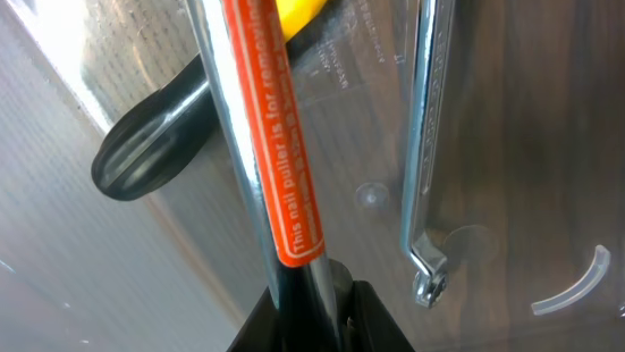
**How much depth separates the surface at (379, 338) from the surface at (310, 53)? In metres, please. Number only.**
0.050

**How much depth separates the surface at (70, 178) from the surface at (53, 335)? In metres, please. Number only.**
0.055

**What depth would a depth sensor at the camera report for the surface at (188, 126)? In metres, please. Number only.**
0.108

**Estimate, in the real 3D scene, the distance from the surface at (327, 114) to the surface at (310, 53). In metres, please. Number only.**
0.020

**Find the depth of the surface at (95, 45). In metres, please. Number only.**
0.117

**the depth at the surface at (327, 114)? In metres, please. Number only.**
0.121

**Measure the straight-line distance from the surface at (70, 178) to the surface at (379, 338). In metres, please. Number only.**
0.138

